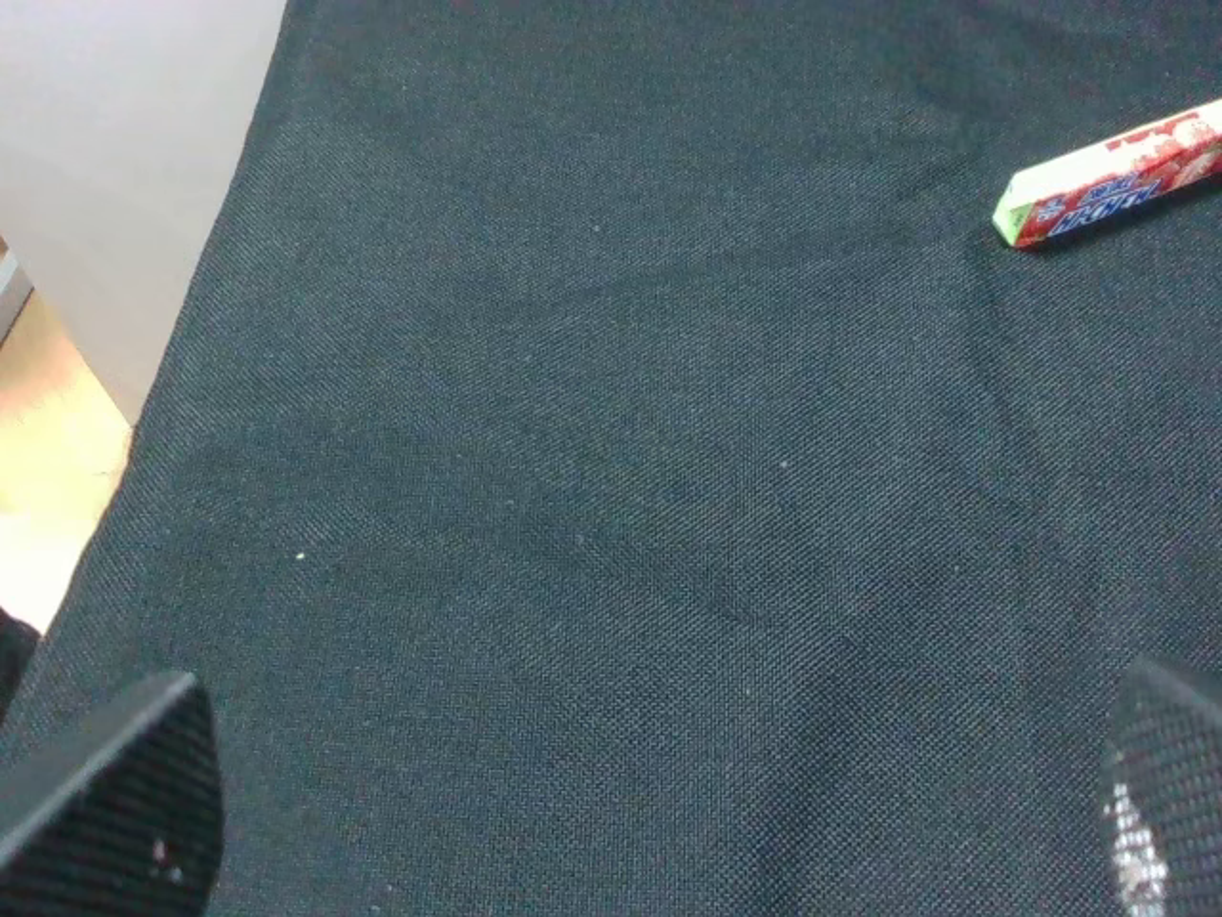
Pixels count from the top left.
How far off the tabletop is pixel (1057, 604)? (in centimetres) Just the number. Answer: 0.0
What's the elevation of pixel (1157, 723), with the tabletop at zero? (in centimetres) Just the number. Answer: 25.6
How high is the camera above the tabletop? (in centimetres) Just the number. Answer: 35.8
